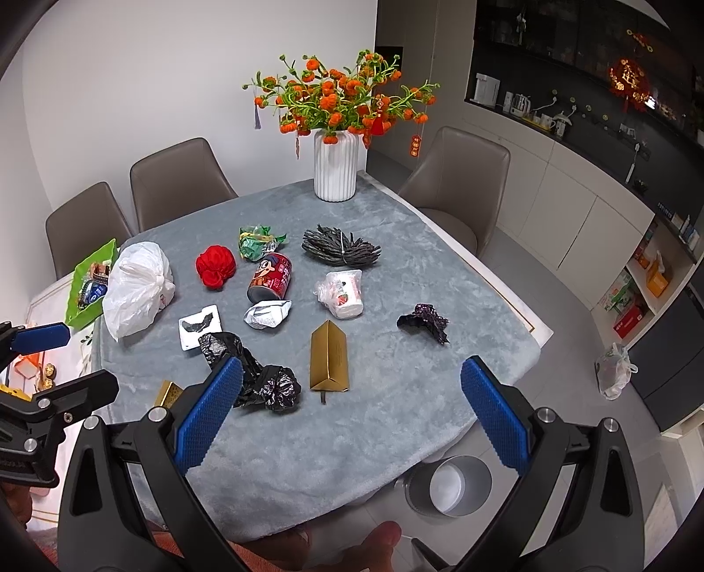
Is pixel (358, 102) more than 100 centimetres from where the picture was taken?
No.
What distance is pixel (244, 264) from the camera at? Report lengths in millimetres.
551 millimetres.
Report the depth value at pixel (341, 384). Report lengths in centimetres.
36.1 centimetres.
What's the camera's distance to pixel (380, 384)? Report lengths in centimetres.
38.7 centimetres.
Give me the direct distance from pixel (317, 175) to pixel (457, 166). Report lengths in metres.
0.793 metres.
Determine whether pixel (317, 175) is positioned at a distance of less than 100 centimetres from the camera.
Yes.
